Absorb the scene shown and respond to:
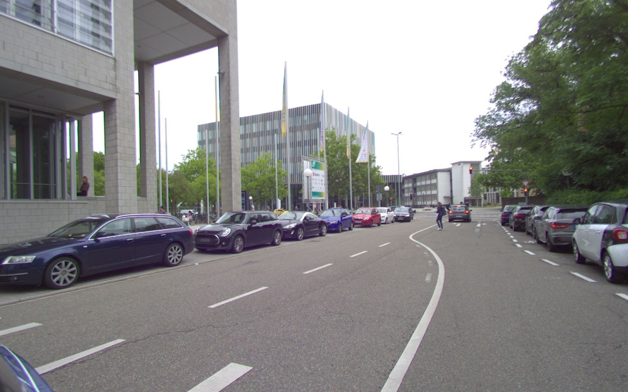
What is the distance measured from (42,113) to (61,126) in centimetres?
70

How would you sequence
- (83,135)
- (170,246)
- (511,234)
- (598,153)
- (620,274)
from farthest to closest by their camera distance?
1. (83,135)
2. (511,234)
3. (598,153)
4. (170,246)
5. (620,274)

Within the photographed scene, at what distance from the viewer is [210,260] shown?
10.8m

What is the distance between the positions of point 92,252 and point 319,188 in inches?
860

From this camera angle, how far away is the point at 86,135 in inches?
801

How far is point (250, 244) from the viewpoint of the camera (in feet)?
42.0

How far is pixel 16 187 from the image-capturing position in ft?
41.9

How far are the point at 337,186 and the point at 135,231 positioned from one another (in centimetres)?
4038

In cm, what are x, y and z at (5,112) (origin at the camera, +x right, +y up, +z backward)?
(-913, 239, -1013)

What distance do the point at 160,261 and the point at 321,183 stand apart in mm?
20670

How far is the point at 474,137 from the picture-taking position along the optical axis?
32477 millimetres

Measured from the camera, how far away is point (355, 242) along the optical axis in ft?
52.1

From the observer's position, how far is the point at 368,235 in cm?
2013

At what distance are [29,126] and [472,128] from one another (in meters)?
32.6

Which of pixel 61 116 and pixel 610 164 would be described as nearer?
pixel 61 116

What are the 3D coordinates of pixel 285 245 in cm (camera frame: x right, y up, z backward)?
(-125, -210, -1510)

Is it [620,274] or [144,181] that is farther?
[144,181]

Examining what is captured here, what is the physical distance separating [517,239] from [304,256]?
33.6ft

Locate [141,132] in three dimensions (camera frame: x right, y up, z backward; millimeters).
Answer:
(-8833, 3179, -17722)

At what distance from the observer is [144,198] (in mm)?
17643

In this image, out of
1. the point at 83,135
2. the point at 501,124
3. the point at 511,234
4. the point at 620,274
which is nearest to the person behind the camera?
the point at 620,274

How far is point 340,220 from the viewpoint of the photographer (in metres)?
21.9

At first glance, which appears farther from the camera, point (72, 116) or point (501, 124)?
point (501, 124)
